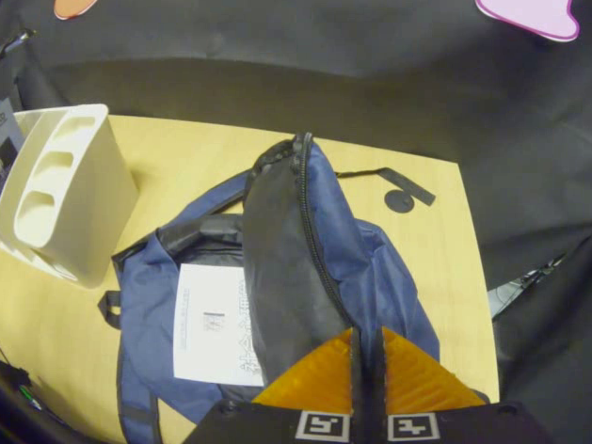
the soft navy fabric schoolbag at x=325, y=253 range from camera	0.156 m
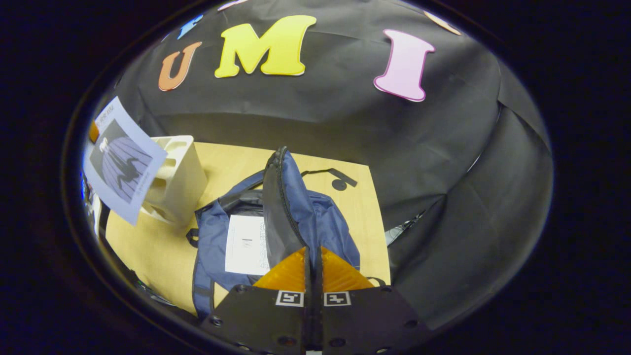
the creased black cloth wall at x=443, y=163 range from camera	0.492 m
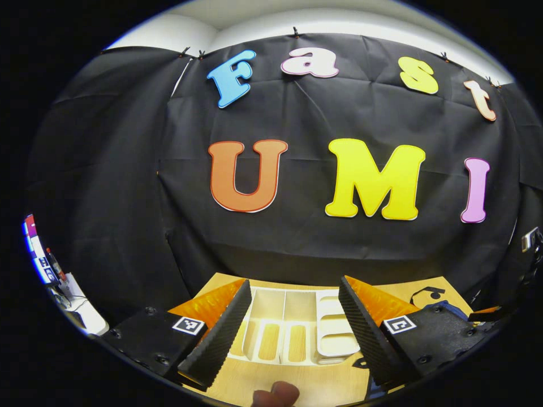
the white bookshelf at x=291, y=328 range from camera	0.406 m
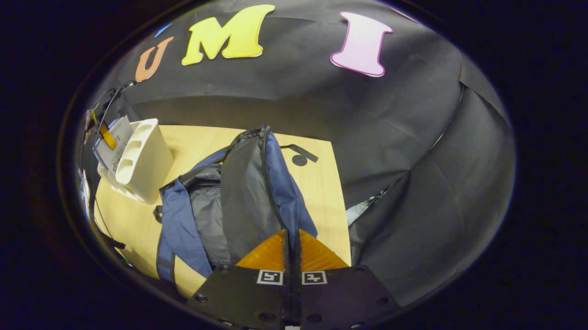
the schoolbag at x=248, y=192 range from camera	0.164 m
